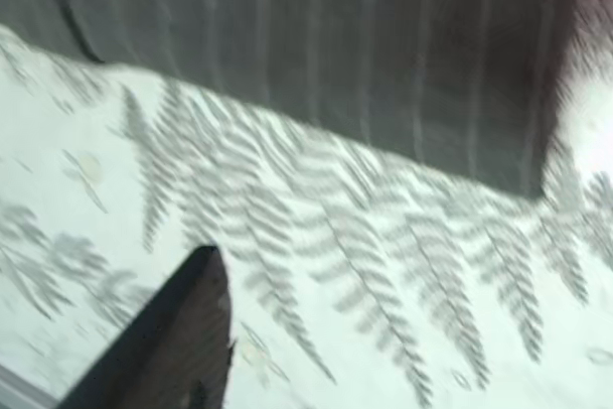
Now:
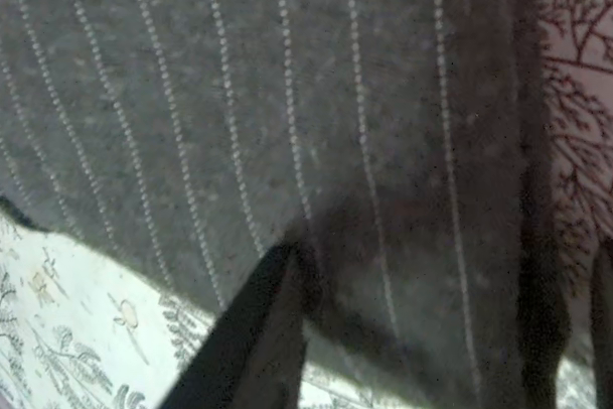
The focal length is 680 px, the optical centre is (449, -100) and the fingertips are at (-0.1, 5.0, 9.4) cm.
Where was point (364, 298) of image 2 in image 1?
[457, 90]
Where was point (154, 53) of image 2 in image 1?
out of view
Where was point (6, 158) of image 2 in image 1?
out of view
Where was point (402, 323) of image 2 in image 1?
[483, 104]
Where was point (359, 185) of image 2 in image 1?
[476, 13]
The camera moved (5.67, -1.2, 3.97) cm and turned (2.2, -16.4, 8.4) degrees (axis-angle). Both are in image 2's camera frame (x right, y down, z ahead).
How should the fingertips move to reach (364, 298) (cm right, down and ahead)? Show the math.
Same point in image 1: (457, 90)
Lens distortion: small
With the camera's turn undone = (457, 90) rotated by (-2.2, 16.4, -8.4) degrees = (691, 111)
Parallax in x = 691 - 364 = 327 px
Pixels from centre = 691 - 449 = 242 px
Depth = (focal length × move right - pixels from centre × move ahead) / parallax = (680 × 5.67 - 242 × 3.97) / 327 = (3855.6 - 960.74) / 327 = 2894.86 / 327 = 8.9 cm
Right of the camera ≈ -1.1 cm
Down from the camera ≈ 4.9 cm
From the fingertips = (right, down, depth) - fingertips = (-1.1, 4.9, 8.9) - (-0.1, 5.0, 9.4) = (-1.0, -0.1, -0.5) cm
Is that point where the fingertips would close? yes
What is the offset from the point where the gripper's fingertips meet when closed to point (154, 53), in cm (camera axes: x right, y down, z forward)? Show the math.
Same point in image 1: out of view, so can't triangulate
Depth ≈ 9.9 cm
Right of the camera = (x - centre x) × depth / focal length = (154 - 449) × 9.9 / 680 = -4.3 cm
Down from the camera = (y - centre y) × depth / focal length = (53 - (-100)) × 9.9 / 680 = 2.2 cm
From the fingertips = (right, down, depth) - fingertips = (-4.3, 2.2, 9.9) - (-0.1, 5.0, 9.4) = (-4.2, -2.8, 0.5) cm
Is that point where the fingertips would close? no
